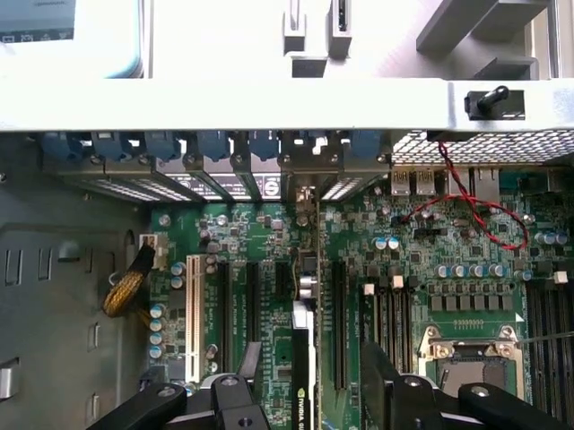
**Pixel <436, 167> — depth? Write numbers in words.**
twenty-three centimetres

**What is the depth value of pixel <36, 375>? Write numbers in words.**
fifteen centimetres

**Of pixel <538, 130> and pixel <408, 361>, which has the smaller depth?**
pixel <538, 130>

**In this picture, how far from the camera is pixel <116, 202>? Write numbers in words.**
twenty-two centimetres

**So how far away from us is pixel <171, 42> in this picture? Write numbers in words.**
twenty-nine centimetres

